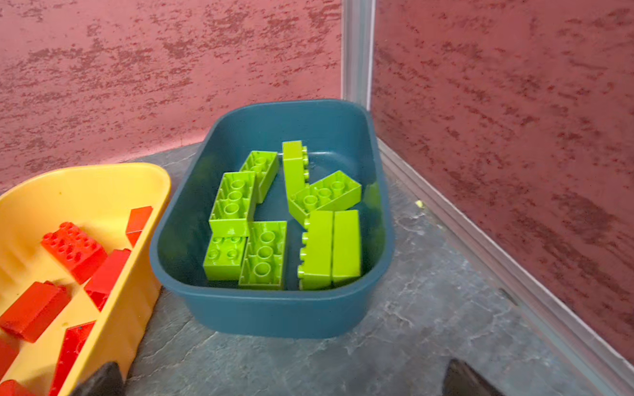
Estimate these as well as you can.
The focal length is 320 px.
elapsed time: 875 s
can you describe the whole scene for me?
two plastic tubs sit on a grey, marbled surface with mottled reddish panels behind and beside them. the dark teal tub has lime-green toy bricks in it, and the yellow-orange one on the left has red toy bricks. a pale metal strip runs up the corner where the panels meet.
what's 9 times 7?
9 times 7 is 63.
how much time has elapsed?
875 seconds have elapsed.
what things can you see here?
two tubs, green bricks, red bricks
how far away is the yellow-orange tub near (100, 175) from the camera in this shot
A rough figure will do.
290 millimetres.
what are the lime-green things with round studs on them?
they're plastic toy building bricks.
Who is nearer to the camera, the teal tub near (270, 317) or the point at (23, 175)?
The teal tub near (270, 317).
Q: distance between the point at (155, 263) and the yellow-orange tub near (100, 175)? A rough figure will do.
152 millimetres.
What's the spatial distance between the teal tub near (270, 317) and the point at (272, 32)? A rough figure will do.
376 millimetres.
